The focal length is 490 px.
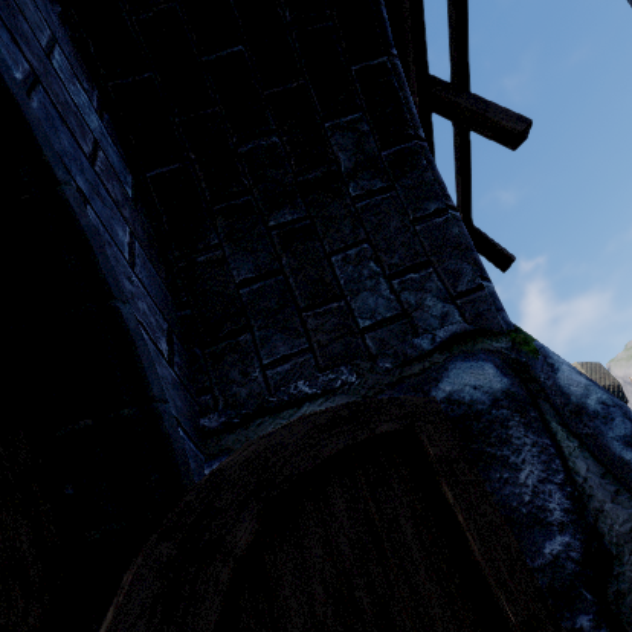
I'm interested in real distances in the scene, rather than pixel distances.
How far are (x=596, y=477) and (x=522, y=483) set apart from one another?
18 cm

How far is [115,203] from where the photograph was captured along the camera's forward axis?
1.54 meters

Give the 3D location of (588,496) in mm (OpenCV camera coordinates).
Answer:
(659, 437, 1094)

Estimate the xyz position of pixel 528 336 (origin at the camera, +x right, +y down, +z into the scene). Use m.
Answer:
(0.71, 0.07, 1.53)

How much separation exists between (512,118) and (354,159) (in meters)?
1.88

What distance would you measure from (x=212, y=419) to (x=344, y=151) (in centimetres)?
108

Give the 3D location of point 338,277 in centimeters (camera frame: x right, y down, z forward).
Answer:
(9, -14, 177)

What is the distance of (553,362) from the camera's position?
141cm

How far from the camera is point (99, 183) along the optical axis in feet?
4.83

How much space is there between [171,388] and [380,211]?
0.96m

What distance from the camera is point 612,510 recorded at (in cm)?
106

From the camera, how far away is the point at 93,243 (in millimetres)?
866

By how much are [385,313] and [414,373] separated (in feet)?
0.86

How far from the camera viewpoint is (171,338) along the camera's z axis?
160 cm

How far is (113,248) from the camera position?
1.38 m

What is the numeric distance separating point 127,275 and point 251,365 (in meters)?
0.47

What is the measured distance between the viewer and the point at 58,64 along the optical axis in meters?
1.51

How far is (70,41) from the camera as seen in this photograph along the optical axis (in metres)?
1.73
